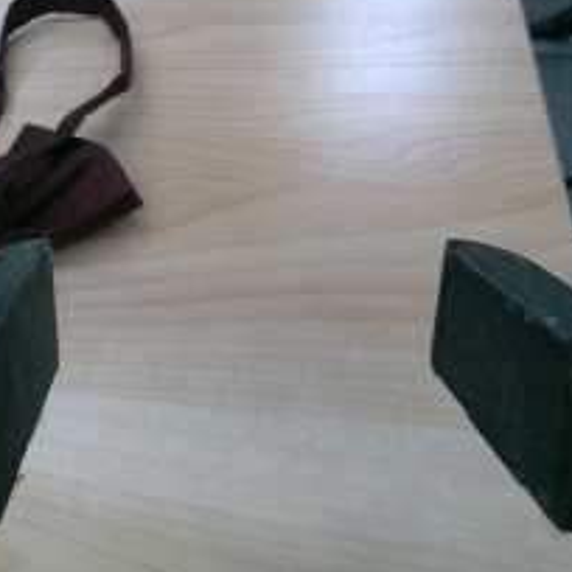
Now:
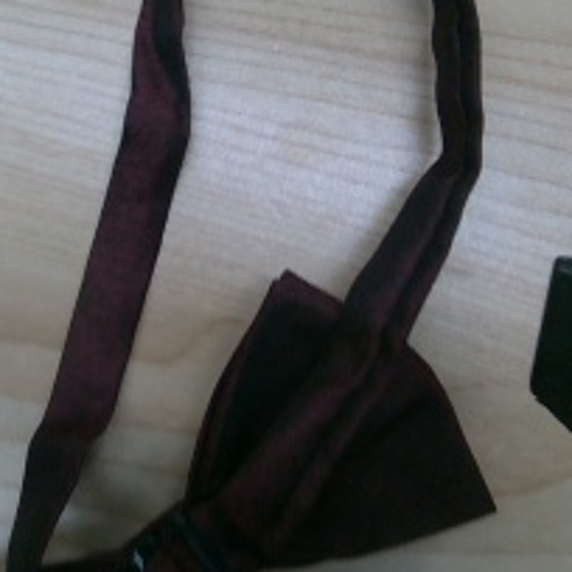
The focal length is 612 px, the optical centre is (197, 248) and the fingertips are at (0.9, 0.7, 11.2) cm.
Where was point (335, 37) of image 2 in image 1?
[80, 66]
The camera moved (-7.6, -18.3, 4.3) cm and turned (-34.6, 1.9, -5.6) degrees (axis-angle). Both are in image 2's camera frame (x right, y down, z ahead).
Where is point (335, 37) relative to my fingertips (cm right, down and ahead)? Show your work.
Match in image 1: (80, 66)
Lens distortion: small
With the camera's turn undone = (80, 66) rotated by (34.6, -1.9, 5.6) degrees = (42, -539)
Shift in y = -539 − 37 = -576 px
Pixels from centre = -539 − 248 = -787 px
Depth = (focal length × move down − pixels from centre × move ahead) / shift = (612 × (-18.3) − (-787) × 4.3) / (-576) = (-11199.6 − (-3384.1)) / (-576) = -7815.5 / (-576) = 13.6 cm
Right of the camera = (x − centre x) × depth / focal length = (335 − 197) × 13.6 / 612 = 3.1 cm
Down from the camera = (y − centre y) × depth / focal length = (37 − 248) × 13.6 / 612 = -4.7 cm
From the fingertips = (right, down, depth) − fingertips = (3.1, -4.7, 13.6) − (0.9, 0.7, 11.2) = (2.2, -5.4, 2.4) cm
Is that point where the fingertips would close? no
